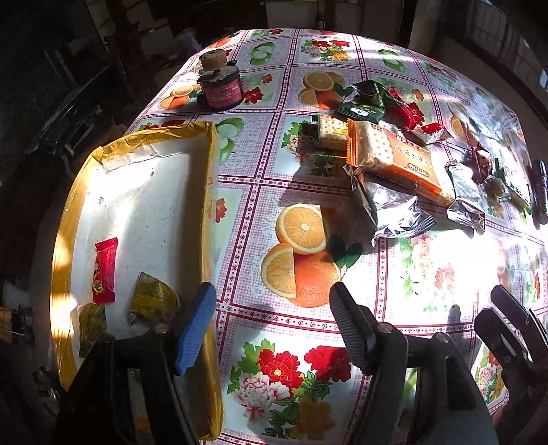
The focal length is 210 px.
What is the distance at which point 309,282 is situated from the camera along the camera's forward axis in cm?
16.4

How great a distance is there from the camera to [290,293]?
0.162 meters

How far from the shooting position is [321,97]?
25.8 cm

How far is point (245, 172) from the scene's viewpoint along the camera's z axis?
0.705 feet

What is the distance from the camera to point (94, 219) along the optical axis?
20.0 centimetres

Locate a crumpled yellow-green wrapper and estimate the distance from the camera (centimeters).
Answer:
[152,301], 13.8 centimeters

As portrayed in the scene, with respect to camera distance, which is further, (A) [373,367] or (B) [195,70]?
(B) [195,70]

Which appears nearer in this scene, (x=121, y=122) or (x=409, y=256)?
(x=409, y=256)

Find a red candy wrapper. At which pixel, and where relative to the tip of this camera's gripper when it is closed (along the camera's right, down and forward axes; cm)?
(104,270), offset (-16.9, 0.6, 2.8)

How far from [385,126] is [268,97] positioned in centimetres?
17.4

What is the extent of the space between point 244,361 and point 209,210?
12.4cm

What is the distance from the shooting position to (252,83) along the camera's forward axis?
28.5cm

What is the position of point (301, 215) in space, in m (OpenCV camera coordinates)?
(0.025, -0.013, 0.189)

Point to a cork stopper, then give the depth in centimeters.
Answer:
(213,60), 19.2 centimeters

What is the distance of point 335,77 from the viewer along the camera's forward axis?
258mm

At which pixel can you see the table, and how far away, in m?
(428, 274), 0.153 m

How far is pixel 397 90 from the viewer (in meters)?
0.234

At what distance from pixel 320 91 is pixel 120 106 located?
1.461 meters

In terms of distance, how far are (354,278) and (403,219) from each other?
0.220ft

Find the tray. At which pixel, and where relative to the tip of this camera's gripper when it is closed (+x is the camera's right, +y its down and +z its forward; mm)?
(209, 192), offset (-52, -66, 33)

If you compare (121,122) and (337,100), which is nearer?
(337,100)

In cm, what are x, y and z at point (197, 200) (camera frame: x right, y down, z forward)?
(-7.7, -3.1, 20.3)
